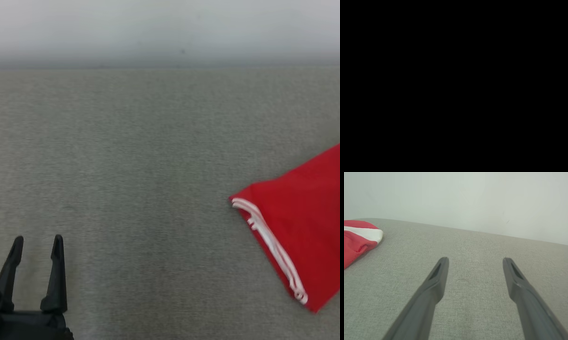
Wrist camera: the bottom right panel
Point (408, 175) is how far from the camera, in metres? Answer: 0.524 metres.
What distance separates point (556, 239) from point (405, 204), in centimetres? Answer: 73.1 centimetres.
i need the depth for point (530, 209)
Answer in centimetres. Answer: 56.2 centimetres.
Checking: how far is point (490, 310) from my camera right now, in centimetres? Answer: 19.2 centimetres.
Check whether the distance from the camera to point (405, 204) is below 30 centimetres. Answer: No.
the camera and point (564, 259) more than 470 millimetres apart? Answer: No.
